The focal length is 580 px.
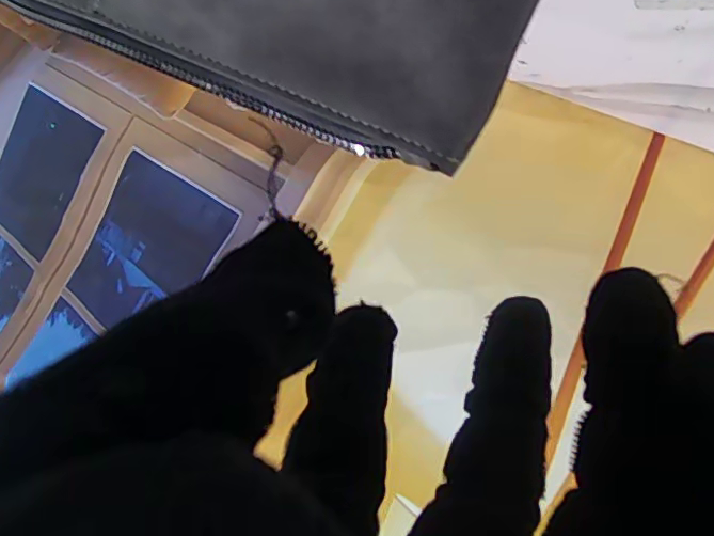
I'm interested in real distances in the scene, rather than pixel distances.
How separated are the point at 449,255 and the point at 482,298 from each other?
0.055 meters

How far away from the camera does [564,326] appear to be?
491 millimetres

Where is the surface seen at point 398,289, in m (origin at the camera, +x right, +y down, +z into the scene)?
(0.043, 0.021, 0.574)

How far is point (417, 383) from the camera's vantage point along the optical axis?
54.0 cm

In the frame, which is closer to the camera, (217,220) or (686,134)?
(686,134)

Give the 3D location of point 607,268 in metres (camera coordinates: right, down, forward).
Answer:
(0.221, 0.000, 0.491)

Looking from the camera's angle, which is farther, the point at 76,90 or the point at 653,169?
the point at 76,90

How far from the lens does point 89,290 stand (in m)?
0.810

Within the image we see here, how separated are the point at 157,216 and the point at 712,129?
2.046 feet

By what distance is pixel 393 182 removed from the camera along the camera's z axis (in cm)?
61.0

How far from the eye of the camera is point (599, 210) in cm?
51.1

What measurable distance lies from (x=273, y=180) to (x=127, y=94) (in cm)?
30.8

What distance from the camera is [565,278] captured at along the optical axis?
50.5 centimetres

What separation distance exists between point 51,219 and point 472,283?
0.653m

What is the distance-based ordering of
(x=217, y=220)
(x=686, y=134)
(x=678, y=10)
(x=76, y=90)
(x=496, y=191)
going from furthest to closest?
(x=76, y=90) > (x=217, y=220) > (x=496, y=191) > (x=686, y=134) > (x=678, y=10)

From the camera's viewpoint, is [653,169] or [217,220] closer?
[653,169]

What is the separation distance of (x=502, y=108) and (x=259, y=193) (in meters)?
0.283

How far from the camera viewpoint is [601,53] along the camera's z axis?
0.428 metres

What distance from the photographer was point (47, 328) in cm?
84.1

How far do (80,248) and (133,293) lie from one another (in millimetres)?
140

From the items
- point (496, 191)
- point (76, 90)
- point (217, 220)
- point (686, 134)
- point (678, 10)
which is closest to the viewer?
point (678, 10)

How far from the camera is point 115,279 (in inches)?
30.91

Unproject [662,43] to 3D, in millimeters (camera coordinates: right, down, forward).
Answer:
(202, -148, 368)
